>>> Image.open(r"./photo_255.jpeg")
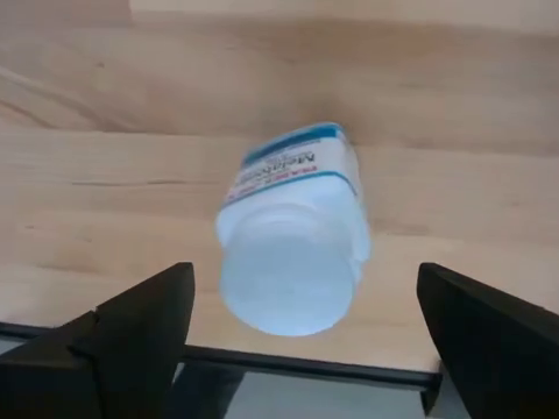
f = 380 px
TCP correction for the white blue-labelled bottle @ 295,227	Left by 0.005 m, up by 0.017 m
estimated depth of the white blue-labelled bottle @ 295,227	0.100 m
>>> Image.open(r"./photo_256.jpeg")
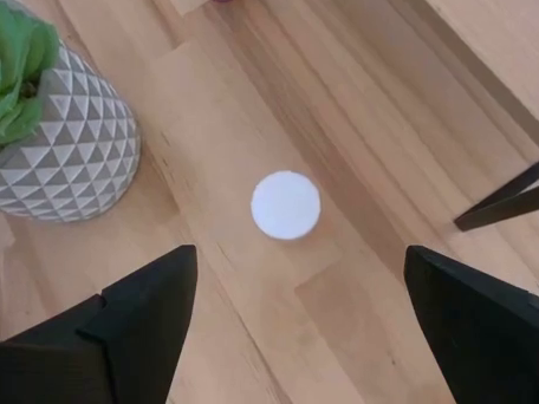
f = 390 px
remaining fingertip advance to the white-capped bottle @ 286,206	0.134 m
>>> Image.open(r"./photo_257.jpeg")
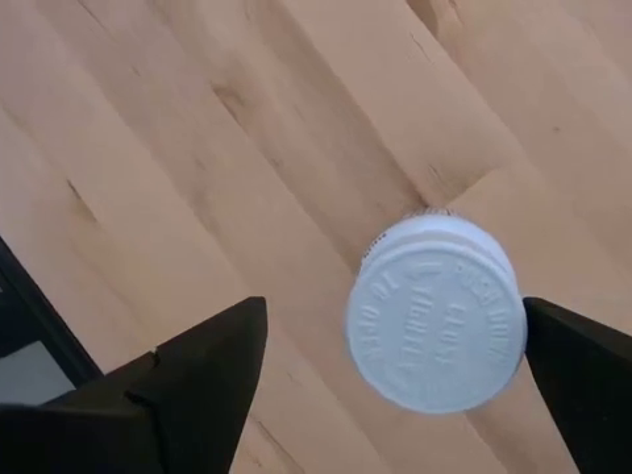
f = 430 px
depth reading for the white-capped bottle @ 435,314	0.097 m
